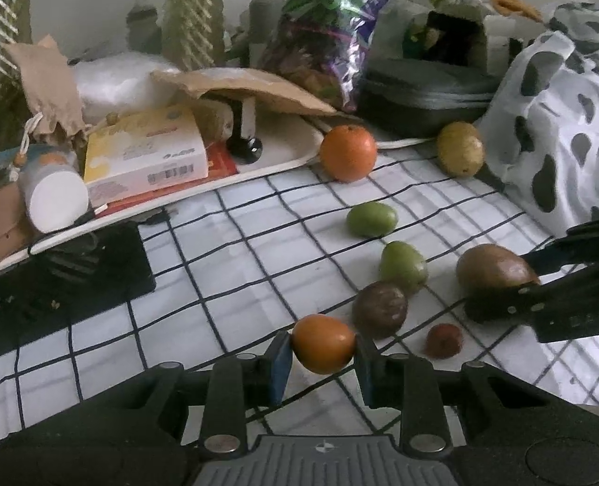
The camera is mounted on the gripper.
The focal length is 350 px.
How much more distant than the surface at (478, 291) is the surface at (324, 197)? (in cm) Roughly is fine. 9cm
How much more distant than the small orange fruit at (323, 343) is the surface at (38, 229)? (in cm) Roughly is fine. 8cm
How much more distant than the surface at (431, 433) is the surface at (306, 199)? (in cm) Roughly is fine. 23cm
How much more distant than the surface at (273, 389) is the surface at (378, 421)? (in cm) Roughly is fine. 6cm
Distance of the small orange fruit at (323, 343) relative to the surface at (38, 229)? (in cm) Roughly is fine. 23cm
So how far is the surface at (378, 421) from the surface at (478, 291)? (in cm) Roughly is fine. 11cm
